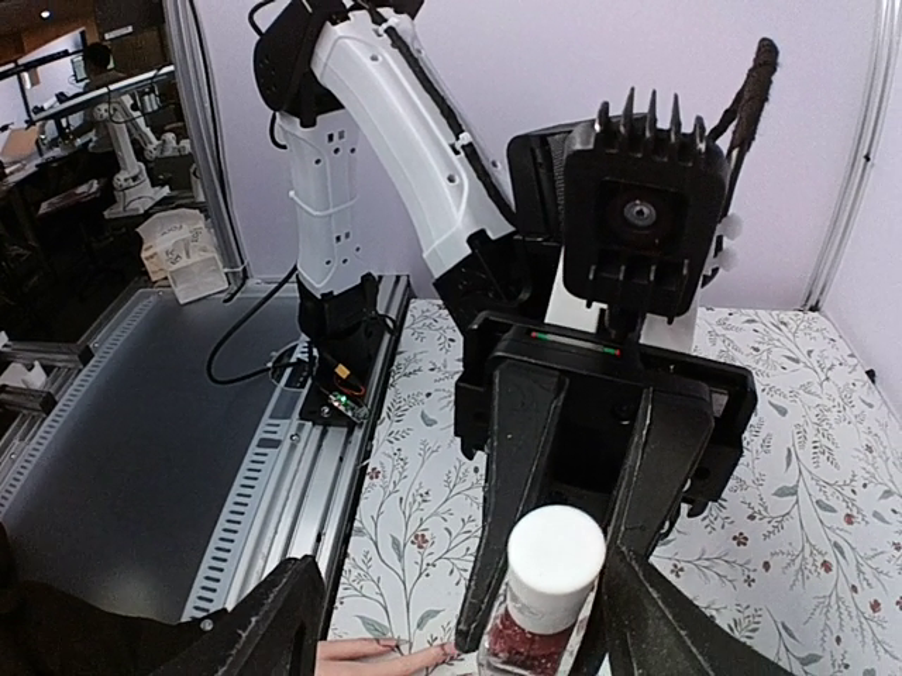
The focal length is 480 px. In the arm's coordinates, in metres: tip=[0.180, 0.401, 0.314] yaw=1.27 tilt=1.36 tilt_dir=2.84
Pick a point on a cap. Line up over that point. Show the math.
Cap: pixel (553, 562)
Where the gripper would land: (460, 599)
Error right in the image ≈ 0.016 m
Error up in the image ≈ -0.010 m, after correcting for the viewing angle (in raw pixels, the point is above the landing spot)
Image right, in the arm's axes = (cos(yaw), sin(yaw)) = (cos(1.27), sin(1.27)) = (0.296, 0.955)
Image up, in the arm's axes = (-sin(yaw), cos(yaw)) = (-0.955, 0.296)
Move = error right · image right + error up · image up = 0.016 · (0.296, 0.955) + (-0.010) · (-0.955, 0.296) = (0.014, 0.012) m
Target = tip + move = (0.180, 0.401) + (0.014, 0.012) = (0.194, 0.413) m
Length of the move = √(0.014² + 0.012²) = 0.018 m
Already lined up (within 0.02 m)? 0.018 < 0.02, so yes
